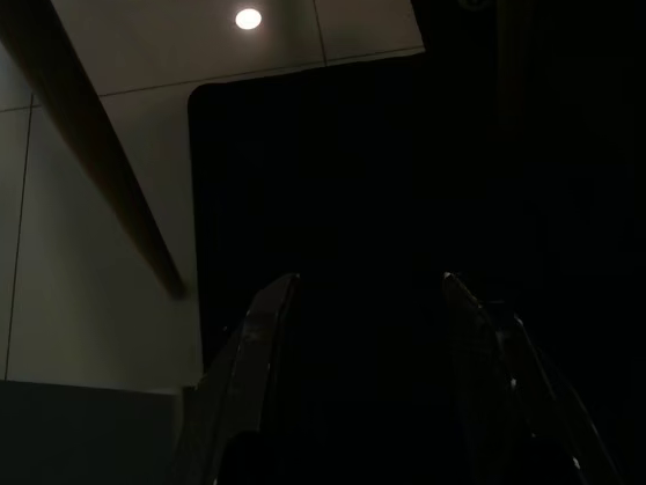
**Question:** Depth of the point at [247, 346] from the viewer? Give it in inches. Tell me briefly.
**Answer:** About 3.2 inches from the camera.

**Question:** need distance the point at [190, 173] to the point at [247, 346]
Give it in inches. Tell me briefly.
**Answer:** Approximately 33.0 inches.

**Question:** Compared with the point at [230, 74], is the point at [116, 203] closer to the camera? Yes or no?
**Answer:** Yes.

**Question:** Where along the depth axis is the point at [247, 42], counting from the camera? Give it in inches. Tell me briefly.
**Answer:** Depth: 37.8 inches.

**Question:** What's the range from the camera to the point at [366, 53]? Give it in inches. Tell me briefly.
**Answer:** Around 36.4 inches.

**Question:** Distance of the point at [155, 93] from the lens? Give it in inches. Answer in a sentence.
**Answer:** It's 37.1 inches away.

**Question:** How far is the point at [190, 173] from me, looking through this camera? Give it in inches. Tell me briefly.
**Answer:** Somewhere near 34.5 inches.

